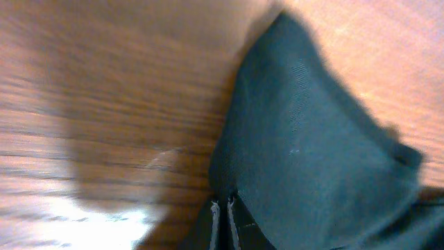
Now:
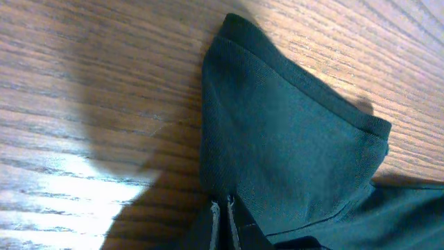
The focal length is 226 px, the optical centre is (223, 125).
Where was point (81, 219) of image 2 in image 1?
out of view
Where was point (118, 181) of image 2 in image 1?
[115, 220]
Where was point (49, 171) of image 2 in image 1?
[35, 218]
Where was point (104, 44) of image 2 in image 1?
[85, 70]
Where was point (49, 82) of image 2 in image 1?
[26, 118]
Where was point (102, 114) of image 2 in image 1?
[89, 148]
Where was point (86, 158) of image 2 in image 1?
[74, 199]
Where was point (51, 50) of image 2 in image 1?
[25, 82]
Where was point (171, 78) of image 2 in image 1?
[164, 101]
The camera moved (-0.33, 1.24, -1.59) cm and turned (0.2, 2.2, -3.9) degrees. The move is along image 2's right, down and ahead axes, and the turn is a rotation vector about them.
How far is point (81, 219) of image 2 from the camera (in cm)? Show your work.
In image 1: out of view, so can't triangulate
Estimated depth ≈ 12.1 cm
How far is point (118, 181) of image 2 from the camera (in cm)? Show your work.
In image 1: (115, 220)
Lens distortion: small
Corrected for the turn = (115, 220) rotated by (-0.2, -2.2, 3.9) degrees = (98, 215)
Parallax in y = 215 - 181 = 34 px
Pixels from centre = 215 - 125 = 90 px
Depth = (focal length · move down - pixels from centre · move ahead) / parallax = (226 · 1.24 - 90 · (-1.59)) / 34 = (280.24 - (-143.1)) / 34 = 423.34 / 34 = 12.5 cm
